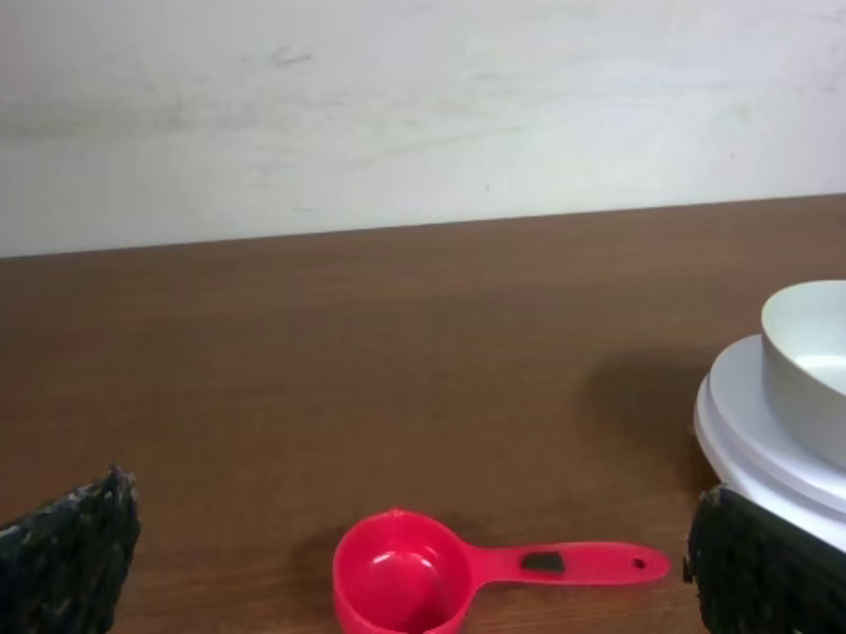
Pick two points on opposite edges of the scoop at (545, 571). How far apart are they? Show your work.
Physical span ≈ 14.9 cm
Endpoints: (334, 571), (667, 571)
Span in pixels = 667 − 334 = 333 px
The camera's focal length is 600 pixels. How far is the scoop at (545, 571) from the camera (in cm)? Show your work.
Depth = focal length × physical span ÷ span in pixels = 600 × 14.9 ÷ 333 = 26.8 cm
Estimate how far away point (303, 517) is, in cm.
30.2
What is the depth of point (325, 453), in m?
0.34
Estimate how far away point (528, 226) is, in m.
0.61
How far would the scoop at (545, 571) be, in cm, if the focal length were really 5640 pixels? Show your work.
Depth = focal length × physical span ÷ span in pixels = 5640 × 14.9 ÷ 333 = 252.4 cm
